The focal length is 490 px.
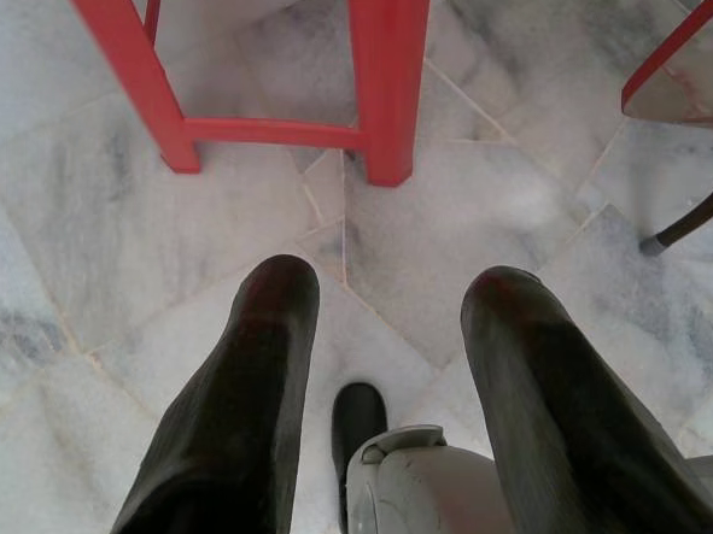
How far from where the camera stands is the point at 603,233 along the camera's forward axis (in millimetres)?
679

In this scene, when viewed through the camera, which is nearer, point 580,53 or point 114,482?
point 114,482

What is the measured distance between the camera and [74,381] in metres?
0.633

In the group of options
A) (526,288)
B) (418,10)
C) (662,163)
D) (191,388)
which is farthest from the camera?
(662,163)

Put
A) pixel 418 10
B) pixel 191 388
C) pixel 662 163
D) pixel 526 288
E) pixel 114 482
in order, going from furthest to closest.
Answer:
pixel 662 163 → pixel 114 482 → pixel 418 10 → pixel 526 288 → pixel 191 388

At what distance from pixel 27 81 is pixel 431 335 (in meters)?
0.665

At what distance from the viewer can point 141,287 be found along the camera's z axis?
2.134ft

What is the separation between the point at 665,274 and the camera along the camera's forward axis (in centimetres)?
67.4

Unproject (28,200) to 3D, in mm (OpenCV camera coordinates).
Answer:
(-447, -90, 667)

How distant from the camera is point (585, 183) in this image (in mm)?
689

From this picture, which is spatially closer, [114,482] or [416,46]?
[416,46]

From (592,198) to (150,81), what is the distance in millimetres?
575

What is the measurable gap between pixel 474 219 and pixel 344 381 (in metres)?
0.280

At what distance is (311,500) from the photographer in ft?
2.019

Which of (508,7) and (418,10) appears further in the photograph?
(508,7)

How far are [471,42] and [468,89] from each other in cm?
7.4

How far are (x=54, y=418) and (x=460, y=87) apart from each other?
0.705 meters

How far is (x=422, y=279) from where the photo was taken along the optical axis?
0.660 m

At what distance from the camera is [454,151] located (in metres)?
0.689

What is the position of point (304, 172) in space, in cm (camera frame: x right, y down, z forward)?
(-7.1, -12.8, 67.6)

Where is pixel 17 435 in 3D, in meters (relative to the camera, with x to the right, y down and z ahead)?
(-0.433, 0.216, 0.623)

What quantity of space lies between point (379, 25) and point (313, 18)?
1.269 feet

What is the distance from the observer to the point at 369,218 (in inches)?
26.37
